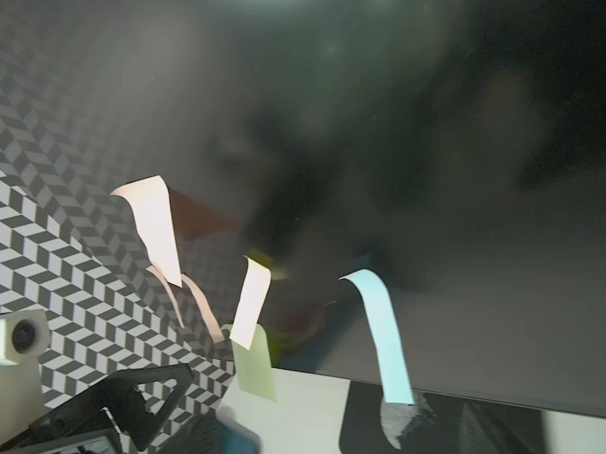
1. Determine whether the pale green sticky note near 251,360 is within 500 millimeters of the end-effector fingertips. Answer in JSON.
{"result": true}
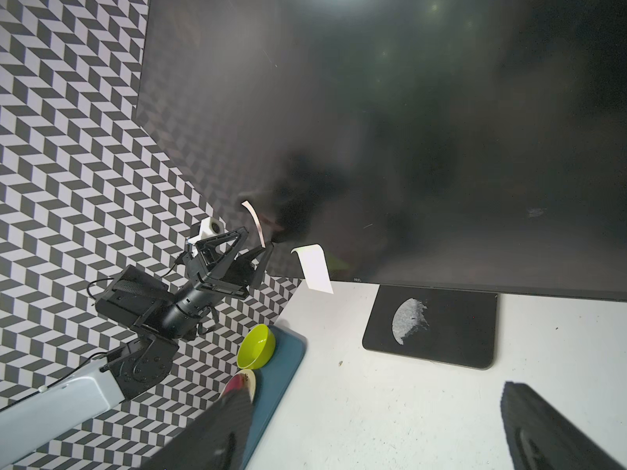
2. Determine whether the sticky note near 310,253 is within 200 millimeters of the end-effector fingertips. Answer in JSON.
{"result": false}
